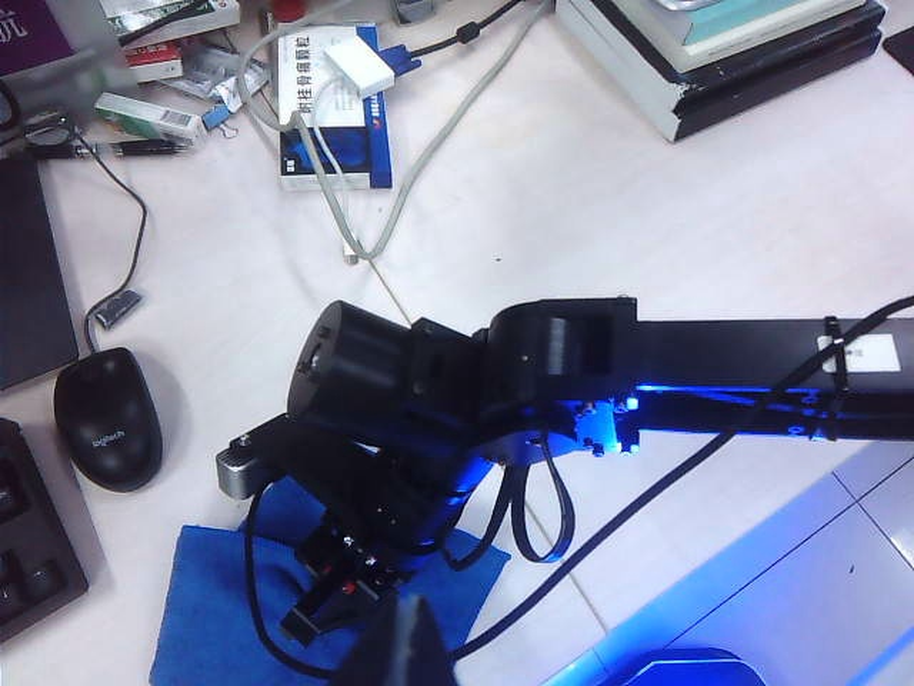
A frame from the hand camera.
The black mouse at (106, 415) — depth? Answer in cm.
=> 45.2 centimeters
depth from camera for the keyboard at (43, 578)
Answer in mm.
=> 407 millimeters
